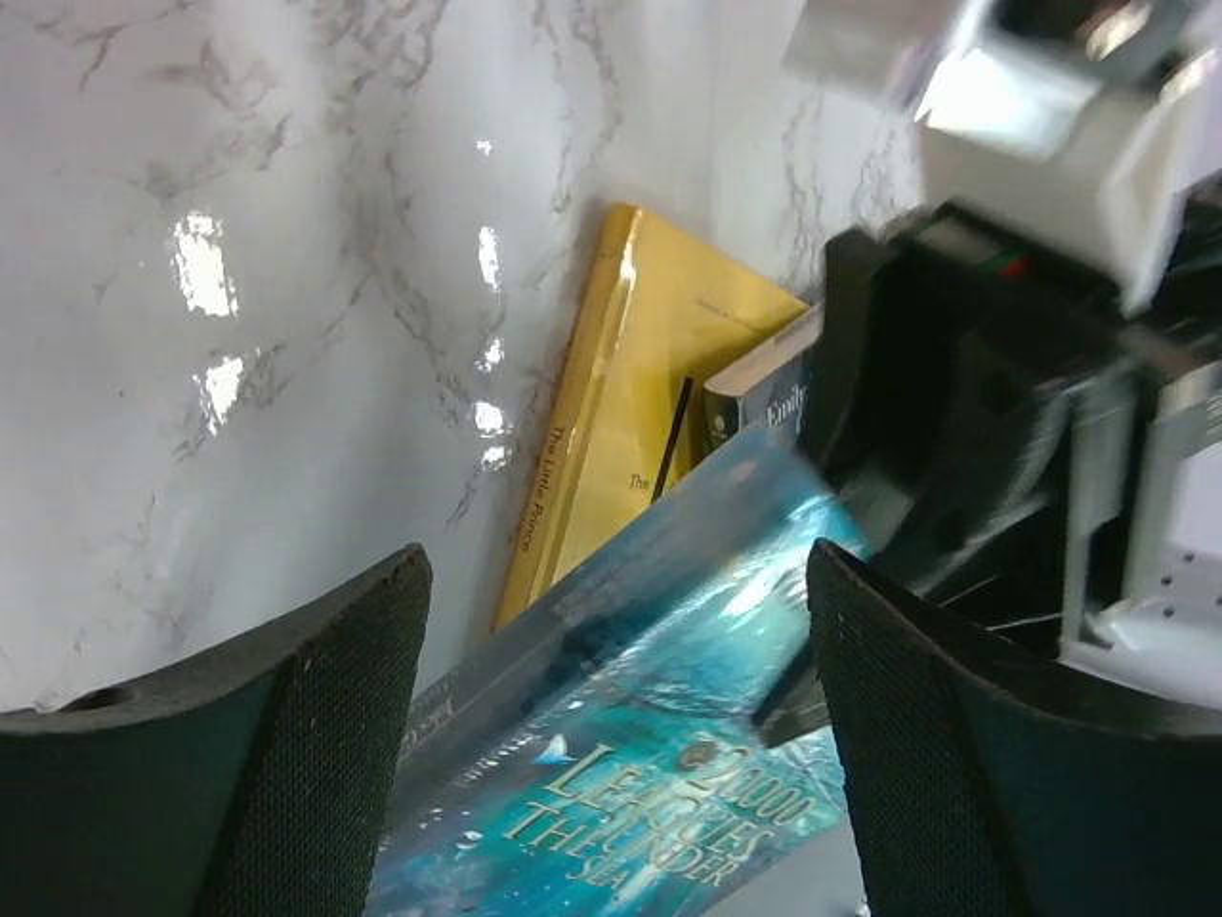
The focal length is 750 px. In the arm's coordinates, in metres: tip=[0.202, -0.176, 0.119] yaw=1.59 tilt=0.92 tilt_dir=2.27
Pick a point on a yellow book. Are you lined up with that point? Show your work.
Yellow book: pixel (673, 310)
Where the gripper would land if lowered vertically: (343, 432)
Error right in the image ≈ 0.132 m
Error up in the image ≈ 0.022 m
Image right, in the arm's axes = (cos(yaw), sin(yaw)) = (cos(1.59), sin(1.59)) = (-0.019, 1.000)
Image up, in the arm's axes = (-sin(yaw), cos(yaw)) = (-1.000, -0.019)
Move = error right × image right + error up × image up = 0.132 × (-0.019, 1.000) + 0.022 × (-1.000, -0.019) = (-0.025, 0.132) m
New position = tip + move = (0.202, -0.176) + (-0.025, 0.132) = (0.177, -0.044) m
Distance to move = √((-0.025)² + 0.132²) = 0.134 m
Lined up (within 0.02 m)? 0.134 ≥ 0.02, so no
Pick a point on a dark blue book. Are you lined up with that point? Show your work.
Dark blue book: pixel (587, 772)
Where the gripper would land if lowered vertically: (343, 432)
Error right in the image ≈ 0.005 m
Error up in the image ≈ -0.068 m
Image right, in the arm's axes = (cos(yaw), sin(yaw)) = (cos(1.59), sin(1.59)) = (-0.019, 1.000)
Image up, in the arm's axes = (-sin(yaw), cos(yaw)) = (-1.000, -0.019)
Move = error right × image right + error up × image up = 0.005 × (-0.019, 1.000) + (-0.068) × (-1.000, -0.019) = (0.068, 0.006) m
New position = tip + move = (0.202, -0.176) + (0.068, 0.006) = (0.270, -0.170) m
Distance to move = √(0.068² + 0.006²) = 0.068 m
Lined up (within 0.02 m)? 0.068 ≥ 0.02, so no
